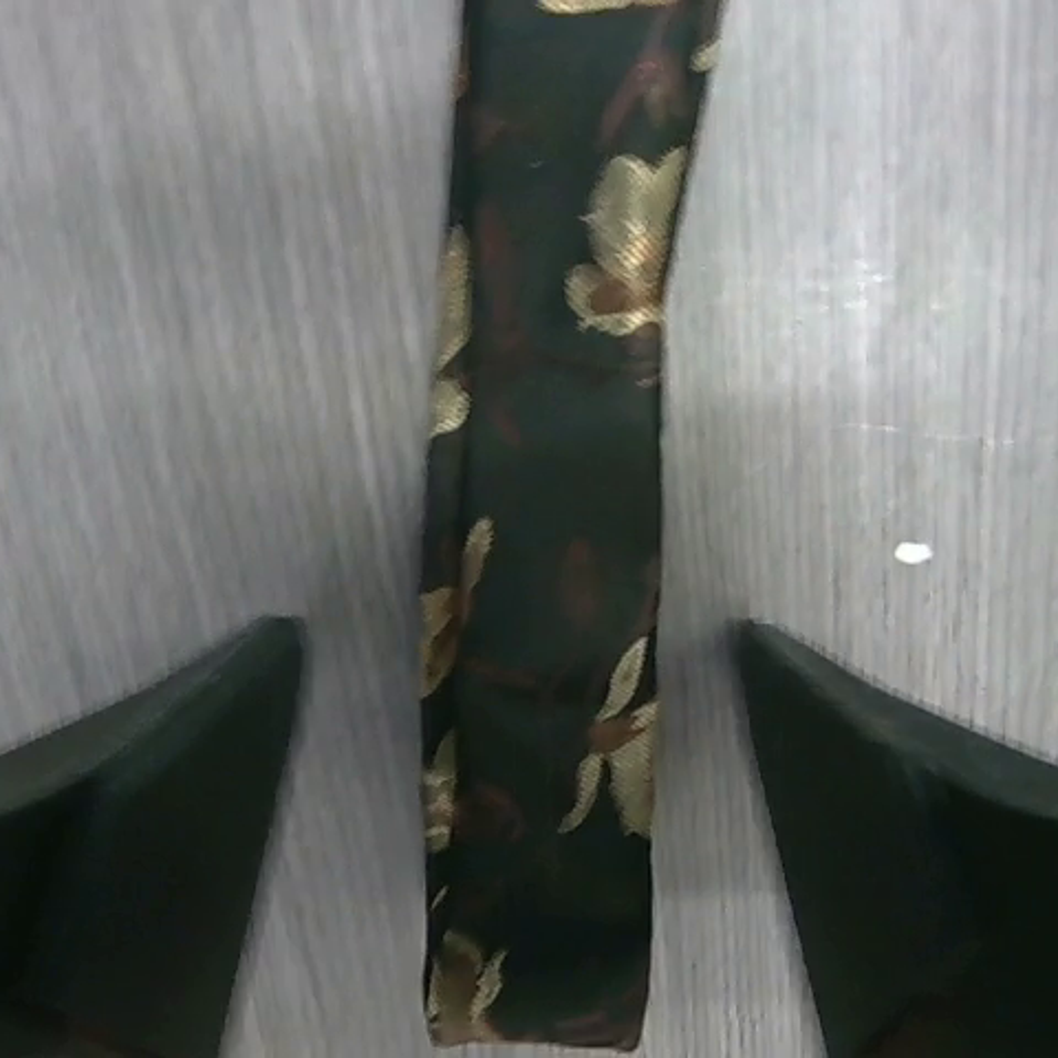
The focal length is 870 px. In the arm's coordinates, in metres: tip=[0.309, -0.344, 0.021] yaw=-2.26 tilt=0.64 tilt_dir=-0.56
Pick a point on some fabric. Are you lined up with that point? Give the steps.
Fabric: at (578, 93)
Spot straight below the gripper: (520, 639)
Offset right in the image ≈ 0.010 m
Offset up in the image ≈ 0.084 m
Image right, in the arm's axes = (cos(yaw), sin(yaw)) = (cos(-2.26), sin(-2.26)) = (-0.636, -0.772)
Image up, in the arm's axes = (-sin(yaw), cos(yaw)) = (0.772, -0.636)
Move = offset right × image right + offset up × image up = 0.010 × (-0.636, -0.772) + 0.084 × (0.772, -0.636) = (0.058, -0.061) m
Goal = tip + move = (0.309, -0.344) + (0.058, -0.061) = (0.367, -0.405) m
Distance to move = √(0.058² + (-0.061)²) = 0.084 m
Lined up (within 0.02 m)? 0.084 ≥ 0.02, so no
